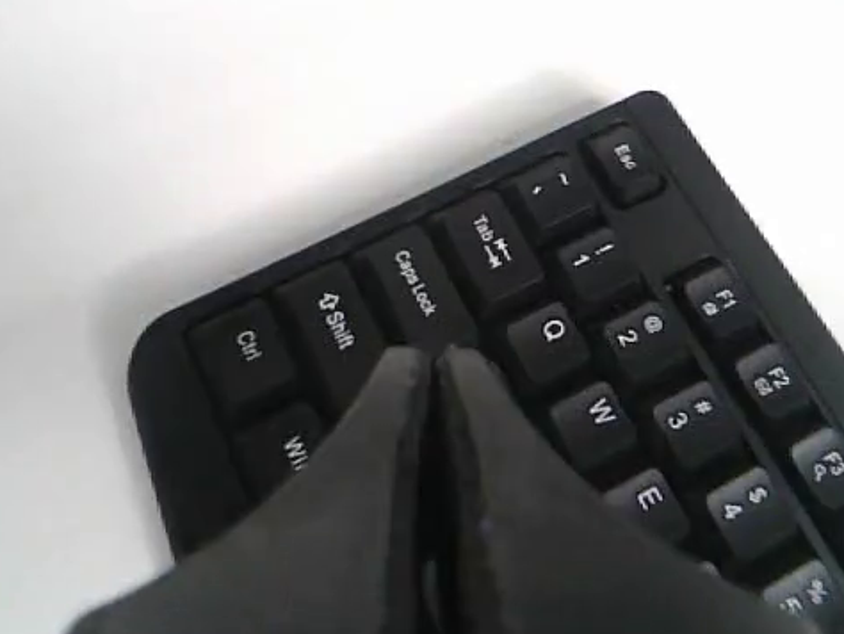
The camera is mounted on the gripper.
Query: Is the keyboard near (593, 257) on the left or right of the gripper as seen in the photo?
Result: Right!
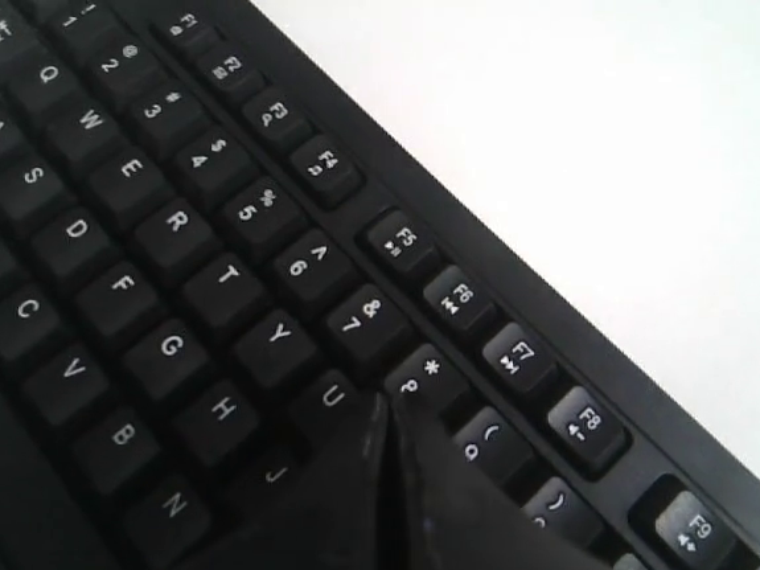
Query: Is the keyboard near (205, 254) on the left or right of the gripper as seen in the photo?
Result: Left!
